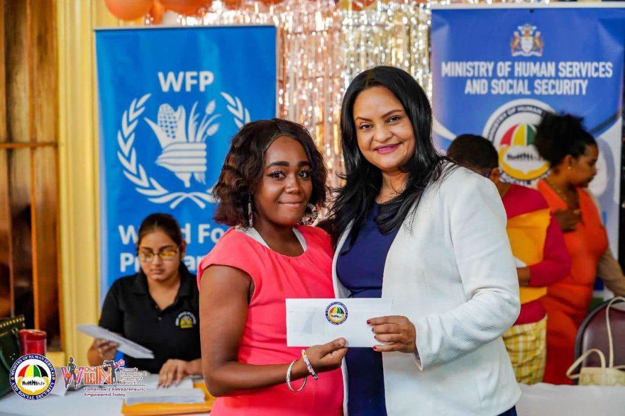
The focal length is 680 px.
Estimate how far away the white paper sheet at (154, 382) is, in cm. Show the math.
Opposite edges: (144, 382), (192, 382)
Actual size ≈ 18.9 cm
Size in the image = 192 - 144 = 48 px
Distance = focal length × actual size / size in the image = 680 × 18.9 / 48 = 267.7 cm
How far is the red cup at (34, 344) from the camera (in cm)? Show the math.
Opposite edges: (19, 342), (46, 342)
Actual size ≈ 10.9 cm
Size in the image = 46 - 19 = 27 px
Distance = focal length × actual size / size in the image = 680 × 10.9 / 27 = 274.5 cm
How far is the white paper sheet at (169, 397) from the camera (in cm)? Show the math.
Opposite edges: (124, 399), (204, 395)
Actual size ≈ 27.8 cm
Size in the image = √((204 - 124)² + (399 - 395)²) = 80 px
Distance = focal length × actual size / size in the image = 680 × 27.8 / 80 = 236.3 cm
